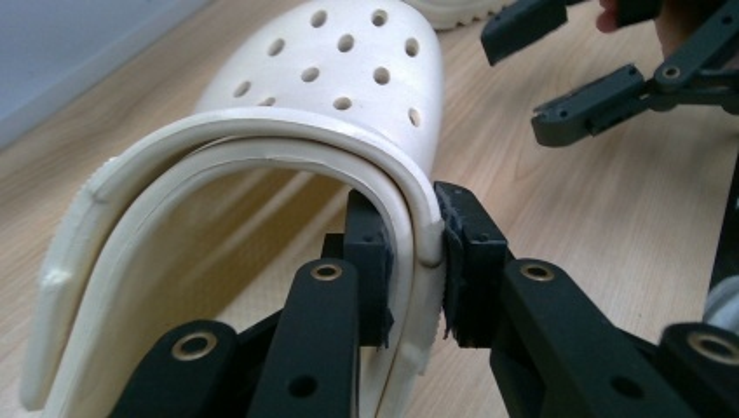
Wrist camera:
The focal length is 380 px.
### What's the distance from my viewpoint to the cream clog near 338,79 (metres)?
0.114 metres

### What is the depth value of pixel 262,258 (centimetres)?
16.7 centimetres

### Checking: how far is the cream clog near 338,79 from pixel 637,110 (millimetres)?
121 millimetres

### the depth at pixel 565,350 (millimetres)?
53 millimetres

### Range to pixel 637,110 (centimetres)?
14.9 centimetres

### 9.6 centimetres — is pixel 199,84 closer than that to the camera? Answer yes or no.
No

